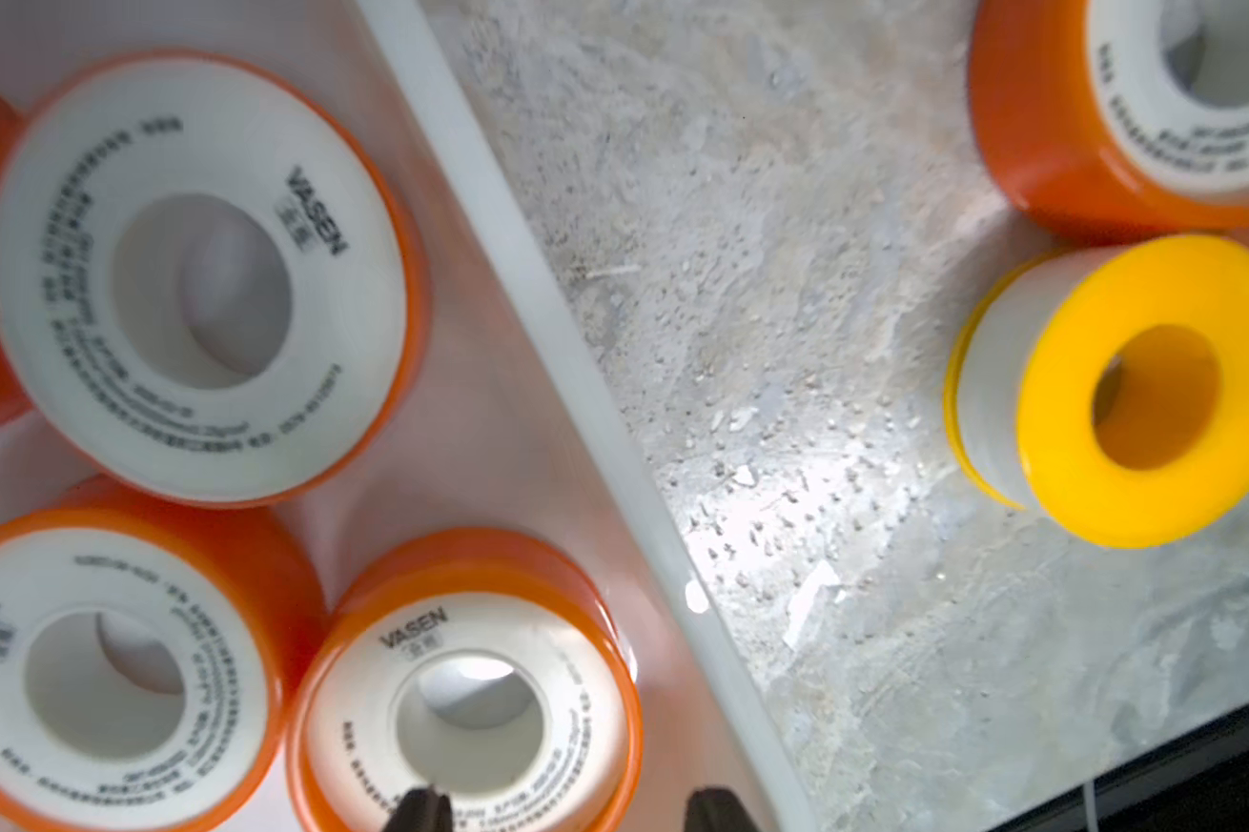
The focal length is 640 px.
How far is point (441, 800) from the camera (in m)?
0.091
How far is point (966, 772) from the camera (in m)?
0.172
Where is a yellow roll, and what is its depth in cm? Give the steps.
Pixel: (1123, 366)
Edge pixels: (1102, 250), (1150, 546)
Size in the image = sqrt((1150 - 1102)^2 + (546 - 250)^2) = 300 px
Actual size ≈ 5.9 cm
Depth = focal length * actual size / size in the image = 640 * 5.9 / 300 = 12.6 cm
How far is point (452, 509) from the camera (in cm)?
14.7
